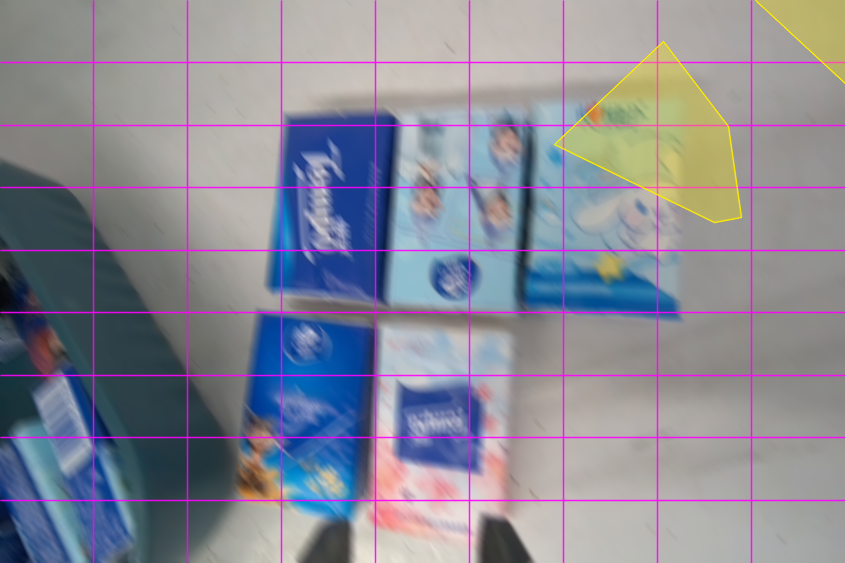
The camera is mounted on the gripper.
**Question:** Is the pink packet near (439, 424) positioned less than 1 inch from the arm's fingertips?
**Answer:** no

